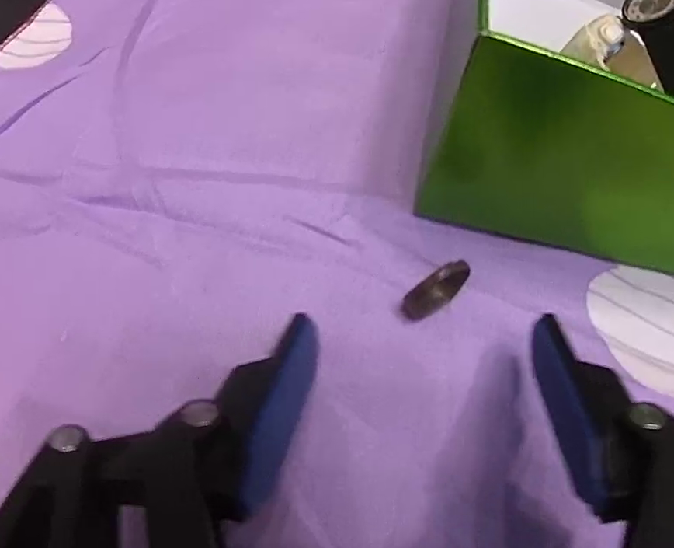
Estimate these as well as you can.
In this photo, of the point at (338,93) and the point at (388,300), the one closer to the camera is the point at (388,300).
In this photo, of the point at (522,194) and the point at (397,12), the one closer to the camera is the point at (522,194).
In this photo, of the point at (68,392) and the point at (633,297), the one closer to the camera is the point at (68,392).
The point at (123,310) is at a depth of 132 mm.
